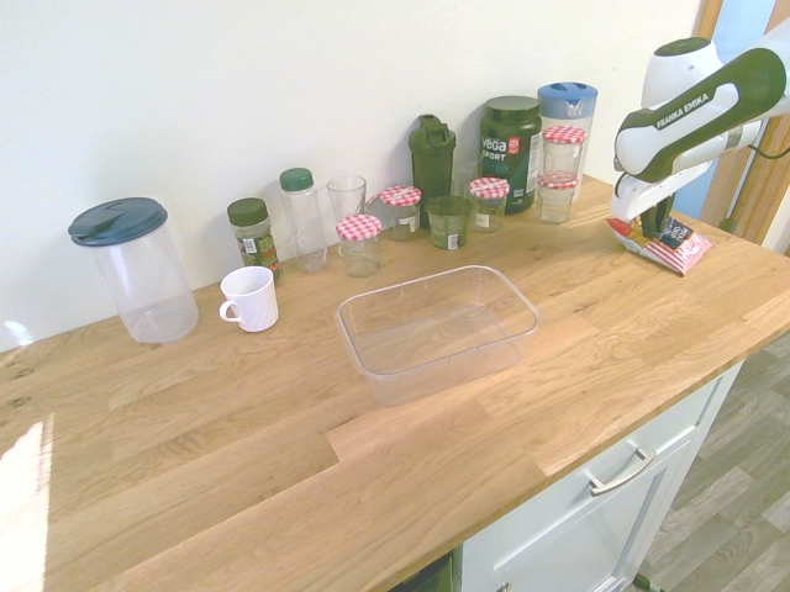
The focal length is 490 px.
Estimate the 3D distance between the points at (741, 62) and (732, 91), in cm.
2.7
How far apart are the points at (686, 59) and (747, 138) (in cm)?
12.9
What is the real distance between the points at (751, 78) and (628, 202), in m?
0.33
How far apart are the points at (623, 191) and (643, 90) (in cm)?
14.9
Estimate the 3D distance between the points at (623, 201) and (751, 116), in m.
0.30
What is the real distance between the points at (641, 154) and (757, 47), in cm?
17.6
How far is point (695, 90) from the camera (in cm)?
53.0
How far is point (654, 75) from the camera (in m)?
0.68
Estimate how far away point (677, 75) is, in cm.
66.2
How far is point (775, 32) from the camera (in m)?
0.46
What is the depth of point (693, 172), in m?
0.82
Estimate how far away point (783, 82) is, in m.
0.45
